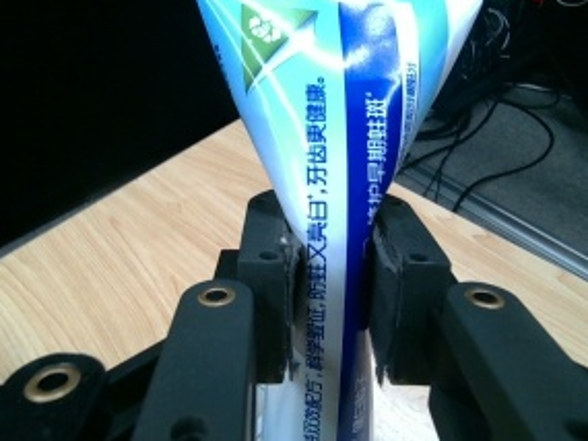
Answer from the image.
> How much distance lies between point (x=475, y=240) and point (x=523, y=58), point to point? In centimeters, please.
155.9 cm
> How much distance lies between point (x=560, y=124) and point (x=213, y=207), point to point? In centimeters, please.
154.5 cm
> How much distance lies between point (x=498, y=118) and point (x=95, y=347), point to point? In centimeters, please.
162.0 cm
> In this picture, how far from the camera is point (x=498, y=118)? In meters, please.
1.623 m
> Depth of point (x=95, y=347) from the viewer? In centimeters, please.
36.3 cm
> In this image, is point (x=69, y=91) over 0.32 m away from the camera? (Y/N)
Y
